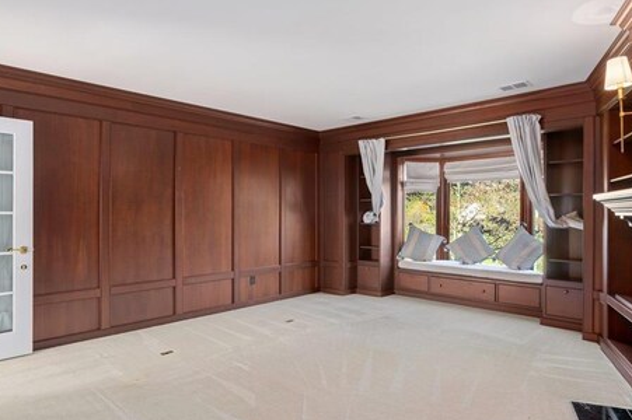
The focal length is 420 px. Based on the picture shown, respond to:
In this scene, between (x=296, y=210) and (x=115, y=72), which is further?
(x=296, y=210)

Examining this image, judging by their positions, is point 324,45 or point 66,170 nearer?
point 324,45

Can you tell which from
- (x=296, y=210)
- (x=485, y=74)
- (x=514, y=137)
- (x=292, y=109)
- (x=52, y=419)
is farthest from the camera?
(x=296, y=210)

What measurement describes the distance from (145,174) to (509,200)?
4.87m

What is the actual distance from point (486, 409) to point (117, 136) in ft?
14.8

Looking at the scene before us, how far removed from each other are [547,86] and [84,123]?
16.1 feet

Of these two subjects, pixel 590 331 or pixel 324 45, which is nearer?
pixel 324 45

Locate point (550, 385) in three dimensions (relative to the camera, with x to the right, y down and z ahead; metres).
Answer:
(1.79, 1.34, 3.01)

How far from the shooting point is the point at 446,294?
19.3 feet

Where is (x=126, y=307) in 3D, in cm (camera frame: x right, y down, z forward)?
(-211, 110, 484)

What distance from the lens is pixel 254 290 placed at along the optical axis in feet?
20.0

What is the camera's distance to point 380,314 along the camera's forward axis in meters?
5.34

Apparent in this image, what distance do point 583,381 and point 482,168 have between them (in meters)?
3.56

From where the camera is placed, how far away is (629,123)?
3570 mm

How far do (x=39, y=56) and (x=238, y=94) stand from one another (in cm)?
182

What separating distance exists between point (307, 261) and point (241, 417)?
13.8ft

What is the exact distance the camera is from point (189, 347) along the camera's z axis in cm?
418

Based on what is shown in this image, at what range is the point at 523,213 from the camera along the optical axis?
18.4ft

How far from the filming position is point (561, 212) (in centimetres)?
493

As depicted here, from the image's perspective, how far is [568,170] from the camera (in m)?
4.93

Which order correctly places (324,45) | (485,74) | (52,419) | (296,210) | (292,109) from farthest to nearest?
(296,210) → (292,109) → (485,74) → (324,45) → (52,419)

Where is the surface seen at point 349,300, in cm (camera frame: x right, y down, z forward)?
(52, 137, 626)

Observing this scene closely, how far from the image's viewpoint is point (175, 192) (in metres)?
5.28
